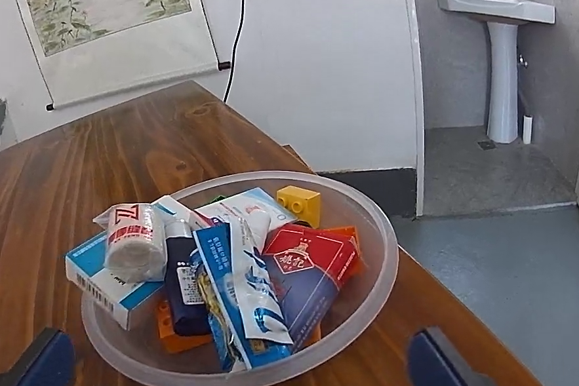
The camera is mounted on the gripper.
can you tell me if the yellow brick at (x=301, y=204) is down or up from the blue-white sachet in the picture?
up
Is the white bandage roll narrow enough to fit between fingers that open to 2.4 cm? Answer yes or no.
no
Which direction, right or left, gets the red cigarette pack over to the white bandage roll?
left
